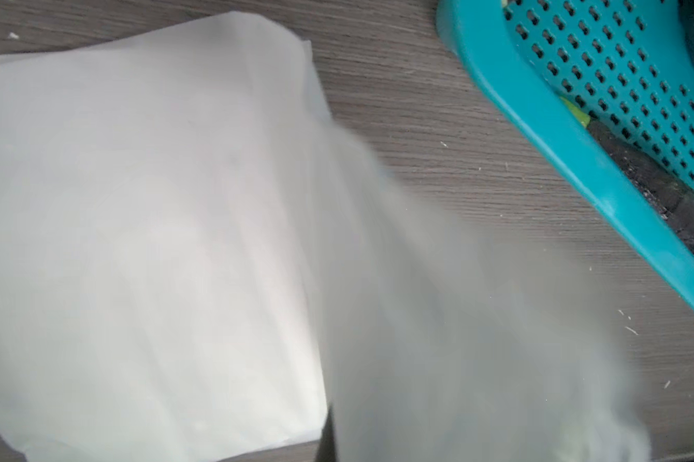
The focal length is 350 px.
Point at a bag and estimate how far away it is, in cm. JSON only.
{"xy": [90, 246], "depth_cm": 17.3}
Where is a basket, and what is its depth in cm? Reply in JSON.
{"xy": [493, 57], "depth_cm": 8.7}
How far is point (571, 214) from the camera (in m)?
0.246
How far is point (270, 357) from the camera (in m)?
0.218
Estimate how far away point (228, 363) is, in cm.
21.2
